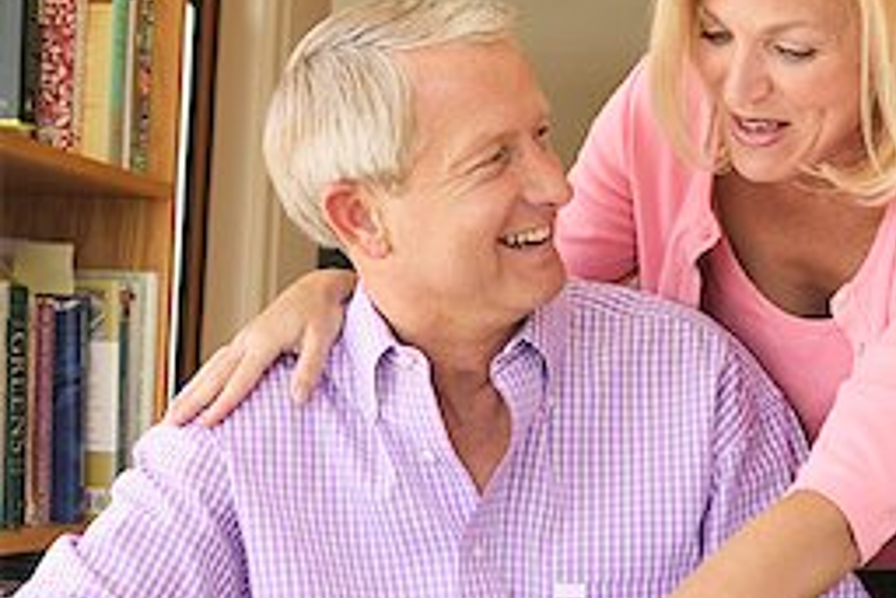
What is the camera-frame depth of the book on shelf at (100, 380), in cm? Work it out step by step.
Opposite edges: (95, 272), (101, 508)
Real span parallel to the image plane ≈ 33.4 cm
Apparent span = √((101 − 95)² + (508 − 272)²) = 236 px
Focal length ≈ 2030 px
Depth = focal length × real span ÷ apparent span = 2030 × 33.4 ÷ 236 = 287.3 cm
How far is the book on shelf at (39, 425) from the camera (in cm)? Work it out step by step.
Opposite edges: (42, 296), (38, 528)
Real span parallel to the image plane ≈ 31.5 cm
Apparent span = √((42 − 38)² + (528 − 296)²) = 232 px
Depth = focal length × real span ÷ apparent span = 2030 × 31.5 ÷ 232 = 275.6 cm
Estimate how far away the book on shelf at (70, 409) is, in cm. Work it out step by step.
Opposite edges: (70, 298), (67, 524)
Real span parallel to the image plane ≈ 31.3 cm
Apparent span = √((70 − 67)² + (524 − 298)²) = 226 px
Depth = focal length × real span ÷ apparent span = 2030 × 31.3 ÷ 226 = 281.1 cm
